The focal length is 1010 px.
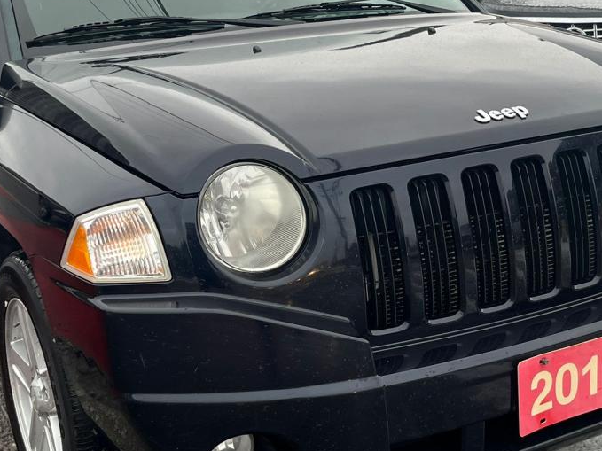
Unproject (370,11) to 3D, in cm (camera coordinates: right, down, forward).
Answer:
(23, -70, 326)

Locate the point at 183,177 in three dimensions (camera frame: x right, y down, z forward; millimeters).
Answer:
(-237, -97, 2037)

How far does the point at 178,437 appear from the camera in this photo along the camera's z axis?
6.61ft

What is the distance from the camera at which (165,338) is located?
1.99 meters

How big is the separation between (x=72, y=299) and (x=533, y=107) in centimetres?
111

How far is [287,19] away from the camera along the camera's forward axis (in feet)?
10.3

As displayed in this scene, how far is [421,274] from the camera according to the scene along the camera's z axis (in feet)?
6.86

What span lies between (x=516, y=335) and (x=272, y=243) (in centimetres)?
57

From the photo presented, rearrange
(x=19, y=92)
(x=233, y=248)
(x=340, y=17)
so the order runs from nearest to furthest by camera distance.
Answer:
1. (x=233, y=248)
2. (x=19, y=92)
3. (x=340, y=17)

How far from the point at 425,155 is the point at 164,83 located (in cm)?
69

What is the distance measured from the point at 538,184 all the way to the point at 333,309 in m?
0.57

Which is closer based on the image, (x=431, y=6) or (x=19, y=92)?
(x=19, y=92)

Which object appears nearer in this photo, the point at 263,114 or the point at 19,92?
the point at 263,114

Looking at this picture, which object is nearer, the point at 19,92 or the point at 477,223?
the point at 477,223

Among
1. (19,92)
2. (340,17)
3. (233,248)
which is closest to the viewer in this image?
(233,248)

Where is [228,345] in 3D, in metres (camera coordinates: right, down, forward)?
(-0.14, 0.23, 1.98)

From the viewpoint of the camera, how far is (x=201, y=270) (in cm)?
201

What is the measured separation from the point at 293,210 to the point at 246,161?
0.14 m

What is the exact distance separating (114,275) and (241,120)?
435mm

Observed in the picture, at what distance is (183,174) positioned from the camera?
2039 mm

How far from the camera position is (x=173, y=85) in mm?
2408

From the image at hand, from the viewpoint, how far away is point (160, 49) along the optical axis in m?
2.81

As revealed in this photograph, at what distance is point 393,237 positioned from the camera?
2.09 meters
